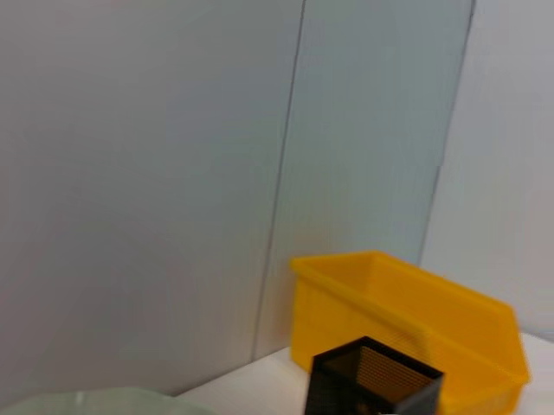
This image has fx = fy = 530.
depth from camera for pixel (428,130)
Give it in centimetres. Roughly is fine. 79 centimetres
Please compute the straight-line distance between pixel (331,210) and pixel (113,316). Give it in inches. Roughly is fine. 12 inches
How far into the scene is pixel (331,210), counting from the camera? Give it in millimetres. 638 millimetres
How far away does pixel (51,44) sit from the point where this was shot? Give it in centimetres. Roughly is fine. 35 centimetres
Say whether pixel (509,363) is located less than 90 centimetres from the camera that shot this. Yes
